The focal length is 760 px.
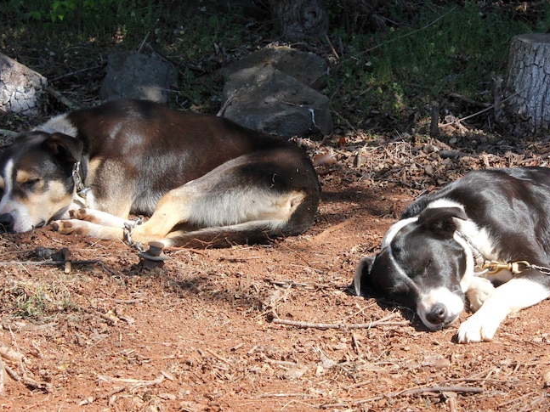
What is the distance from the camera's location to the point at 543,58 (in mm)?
8279

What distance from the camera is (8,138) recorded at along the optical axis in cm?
879

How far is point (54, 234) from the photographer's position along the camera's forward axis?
6.51 m

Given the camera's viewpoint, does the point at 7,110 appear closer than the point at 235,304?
No

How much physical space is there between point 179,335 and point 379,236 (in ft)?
7.58

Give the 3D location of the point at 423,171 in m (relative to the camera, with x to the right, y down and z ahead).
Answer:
(1.56, -0.36, 7.91)

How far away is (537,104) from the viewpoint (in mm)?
8482

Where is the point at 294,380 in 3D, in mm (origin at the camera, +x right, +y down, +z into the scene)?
(108, 967, 4198)

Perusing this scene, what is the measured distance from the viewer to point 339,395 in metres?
4.03

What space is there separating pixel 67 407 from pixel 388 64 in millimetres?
7060

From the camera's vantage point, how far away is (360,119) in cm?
922

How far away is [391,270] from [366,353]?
0.68 metres

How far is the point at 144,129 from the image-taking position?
725 centimetres

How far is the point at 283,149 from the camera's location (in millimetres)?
7240

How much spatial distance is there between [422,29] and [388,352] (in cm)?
742

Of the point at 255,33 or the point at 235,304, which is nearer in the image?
the point at 235,304

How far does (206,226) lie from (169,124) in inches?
49.2

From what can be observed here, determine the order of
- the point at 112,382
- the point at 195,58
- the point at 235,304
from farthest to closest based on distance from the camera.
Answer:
the point at 195,58 > the point at 235,304 > the point at 112,382

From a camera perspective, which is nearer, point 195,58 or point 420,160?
point 420,160

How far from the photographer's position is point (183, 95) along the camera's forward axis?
1003 centimetres

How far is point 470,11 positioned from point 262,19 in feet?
10.6

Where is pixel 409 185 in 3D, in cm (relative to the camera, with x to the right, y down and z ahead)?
(136, -21, 765)

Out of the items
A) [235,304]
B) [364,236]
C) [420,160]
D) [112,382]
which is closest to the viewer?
[112,382]
